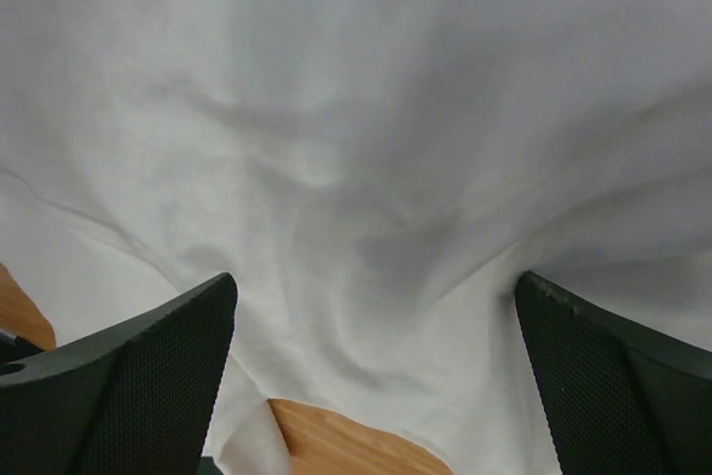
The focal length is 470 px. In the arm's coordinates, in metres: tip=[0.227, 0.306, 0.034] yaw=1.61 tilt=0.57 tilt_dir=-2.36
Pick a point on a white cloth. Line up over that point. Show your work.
White cloth: pixel (375, 126)
Spot straight below the gripper: (401, 257)
Offset right in the image ≈ -0.009 m
Offset up in the image ≈ 0.045 m
Image right, in the arm's axes = (cos(yaw), sin(yaw)) = (cos(1.61), sin(1.61)) = (-0.039, 0.999)
Image up, in the arm's axes = (-sin(yaw), cos(yaw)) = (-0.999, -0.039)
Move = offset right × image right + offset up × image up = -0.009 × (-0.039, 0.999) + 0.045 × (-0.999, -0.039) = (-0.045, -0.011) m
New position = tip + move = (0.227, 0.306) + (-0.045, -0.011) = (0.182, 0.295) m
Length of the move = √((-0.045)² + (-0.011)²) = 0.046 m
Lined up before the move (within 0.02 m)? 0.046 ≥ 0.02, so no
